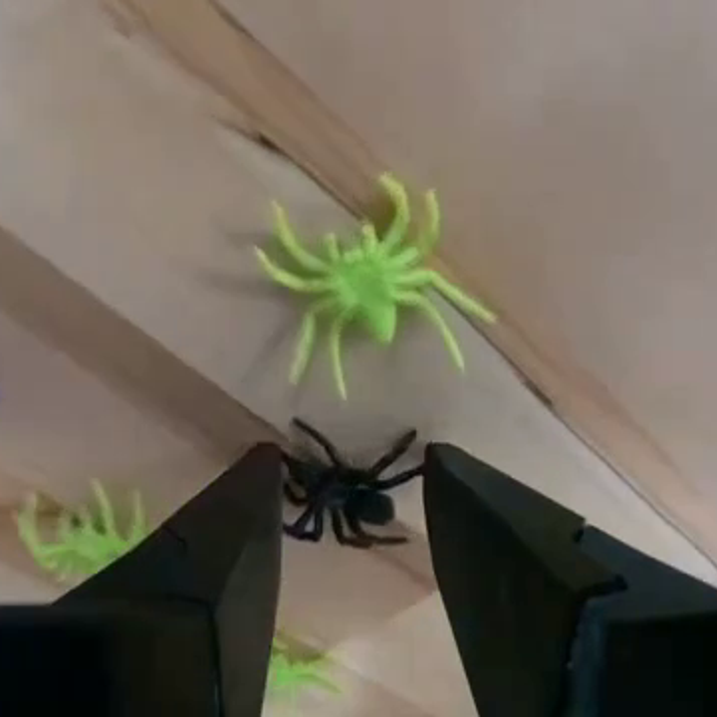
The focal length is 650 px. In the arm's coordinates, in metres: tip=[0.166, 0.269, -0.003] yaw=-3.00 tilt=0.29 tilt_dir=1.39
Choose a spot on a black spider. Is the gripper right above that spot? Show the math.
Black spider: at (343, 488)
Where the gripper would land: (365, 452)
Gap right in the image ~ -0.003 m
Gap up in the image ~ -0.009 m
Image right, in the arm's axes = (cos(yaw), sin(yaw)) = (cos(-3.00), sin(-3.00)) = (-0.990, -0.141)
Image up, in the arm's axes = (-sin(yaw), cos(yaw)) = (0.141, -0.990)
Move = gap right * image right + gap up * image up = -0.003 * (-0.990, -0.141) + (-0.009) * (0.141, -0.990) = (0.002, 0.009) m
New position = tip + move = (0.166, 0.269) + (0.002, 0.009) = (0.168, 0.278) m
Distance to move = sqrt(0.002**2 + 0.009**2) = 0.009 m
Lined up (within 0.02 m)? 0.009 < 0.02, so yes
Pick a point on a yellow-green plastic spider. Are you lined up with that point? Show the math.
Yellow-green plastic spider: at (365, 279)
Where the gripper would land: (365, 452)
Gap right in the image ~ -0.002 m
Gap up in the image ~ 0.035 m
Image right, in the arm's axes = (cos(yaw), sin(yaw)) = (cos(-3.00), sin(-3.00)) = (-0.990, -0.141)
Image up, in the arm's axes = (-sin(yaw), cos(yaw)) = (0.141, -0.990)
Move = gap right * image right + gap up * image up = -0.002 * (-0.990, -0.141) + 0.035 * (0.141, -0.990) = (0.007, -0.034) m
New position = tip + move = (0.166, 0.269) + (0.007, -0.034) = (0.173, 0.235) m
Distance to move = sqrt(0.007**2 + (-0.034)**2) = 0.035 m
Lined up (within 0.02 m)? 0.035 >= 0.02, so no
